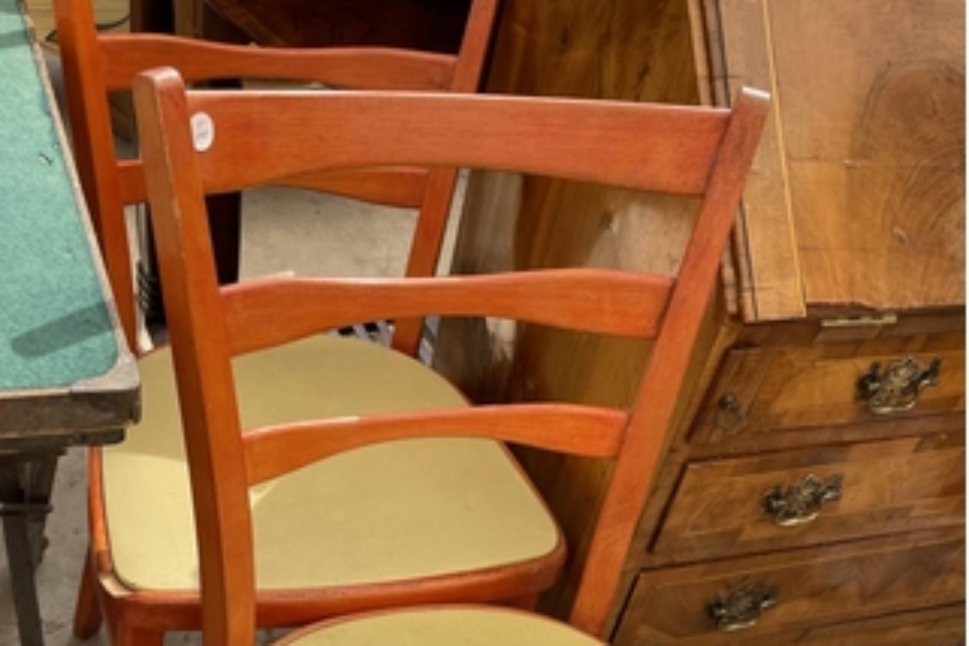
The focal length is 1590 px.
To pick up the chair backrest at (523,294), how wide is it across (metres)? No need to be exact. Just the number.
0.36

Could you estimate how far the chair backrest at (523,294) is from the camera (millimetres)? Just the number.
1052

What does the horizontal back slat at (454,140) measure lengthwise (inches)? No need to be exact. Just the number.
13

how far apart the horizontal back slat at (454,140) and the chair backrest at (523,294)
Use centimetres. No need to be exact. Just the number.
12

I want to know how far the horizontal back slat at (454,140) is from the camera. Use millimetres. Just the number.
983

